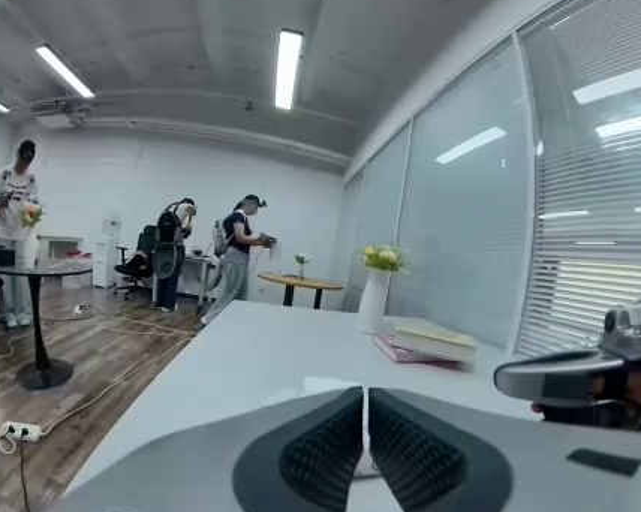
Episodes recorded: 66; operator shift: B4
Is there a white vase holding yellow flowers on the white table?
Yes, there is.
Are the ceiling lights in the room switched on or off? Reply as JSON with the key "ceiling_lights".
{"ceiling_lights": "on"}
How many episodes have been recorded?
66 episodes have been recorded.
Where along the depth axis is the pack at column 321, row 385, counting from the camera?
0.303 m
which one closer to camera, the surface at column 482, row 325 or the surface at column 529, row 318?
the surface at column 529, row 318
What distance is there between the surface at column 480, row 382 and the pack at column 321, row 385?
0.402 m
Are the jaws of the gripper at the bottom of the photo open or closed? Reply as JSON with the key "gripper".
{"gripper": "closed"}
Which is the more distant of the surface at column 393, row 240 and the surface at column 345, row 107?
the surface at column 345, row 107
